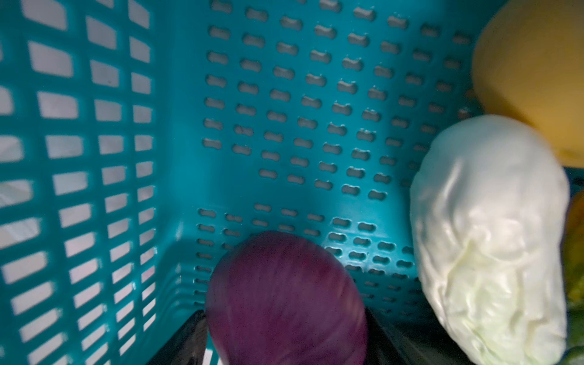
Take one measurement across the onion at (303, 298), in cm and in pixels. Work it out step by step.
Real size ≈ 6.5 cm
Endpoints: (206, 298), (360, 298)
Size in the image = 360 - 206 = 154 px
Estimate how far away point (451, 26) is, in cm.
8.9
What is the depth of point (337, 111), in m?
0.101
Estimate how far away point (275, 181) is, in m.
0.111
